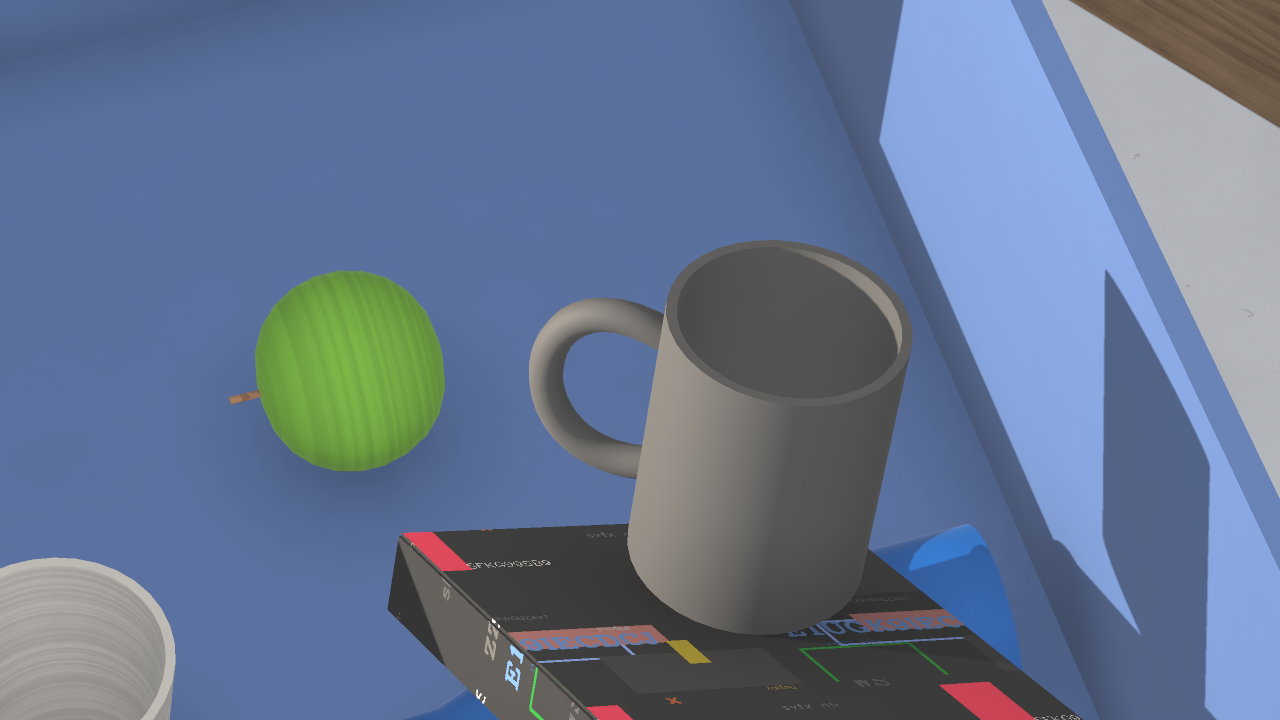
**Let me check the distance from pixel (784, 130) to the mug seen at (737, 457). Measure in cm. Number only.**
36

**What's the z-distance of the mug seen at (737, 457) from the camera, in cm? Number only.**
125

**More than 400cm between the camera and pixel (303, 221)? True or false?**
false

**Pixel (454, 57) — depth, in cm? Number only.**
162

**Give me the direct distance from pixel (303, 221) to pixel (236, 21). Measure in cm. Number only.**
10

